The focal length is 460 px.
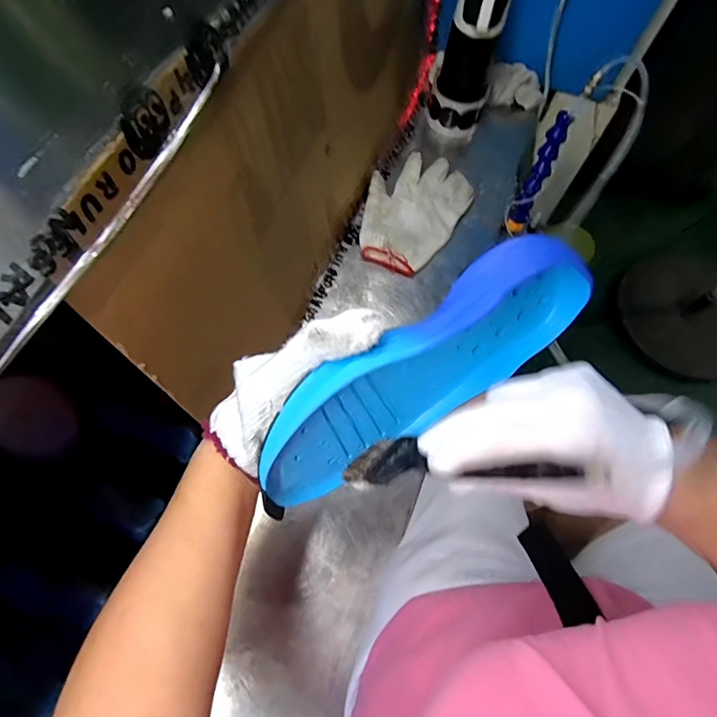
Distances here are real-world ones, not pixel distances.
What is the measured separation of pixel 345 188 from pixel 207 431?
405mm

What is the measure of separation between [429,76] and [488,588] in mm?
741

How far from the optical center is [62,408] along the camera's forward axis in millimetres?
468

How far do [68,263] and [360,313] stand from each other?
147 millimetres

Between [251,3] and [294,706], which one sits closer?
[251,3]

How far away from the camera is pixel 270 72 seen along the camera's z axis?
337 mm

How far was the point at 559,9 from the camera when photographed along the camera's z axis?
2.105ft

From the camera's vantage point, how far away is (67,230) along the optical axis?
217mm

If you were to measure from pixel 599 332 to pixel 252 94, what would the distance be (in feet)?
4.488

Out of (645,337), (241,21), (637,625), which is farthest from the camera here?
(645,337)

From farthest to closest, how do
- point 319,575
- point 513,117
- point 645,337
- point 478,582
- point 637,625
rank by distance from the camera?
1. point 645,337
2. point 513,117
3. point 319,575
4. point 478,582
5. point 637,625

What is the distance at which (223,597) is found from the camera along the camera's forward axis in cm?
26.2

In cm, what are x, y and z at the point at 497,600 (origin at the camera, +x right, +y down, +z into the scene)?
(11.2, 19.6, 37.3)

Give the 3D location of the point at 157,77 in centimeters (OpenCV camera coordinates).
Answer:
(-10.6, -14.7, 24.2)

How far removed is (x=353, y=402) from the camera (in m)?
0.284

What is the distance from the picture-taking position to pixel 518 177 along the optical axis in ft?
2.256

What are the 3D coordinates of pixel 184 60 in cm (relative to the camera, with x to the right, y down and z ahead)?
(-9.5, -16.2, 25.0)

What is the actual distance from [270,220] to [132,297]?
166 millimetres

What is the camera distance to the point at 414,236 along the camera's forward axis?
2.020 feet

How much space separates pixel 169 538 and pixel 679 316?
1472 mm

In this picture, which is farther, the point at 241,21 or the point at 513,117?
the point at 513,117

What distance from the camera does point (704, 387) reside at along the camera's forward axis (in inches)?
53.11

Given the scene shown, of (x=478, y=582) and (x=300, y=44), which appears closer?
(x=300, y=44)
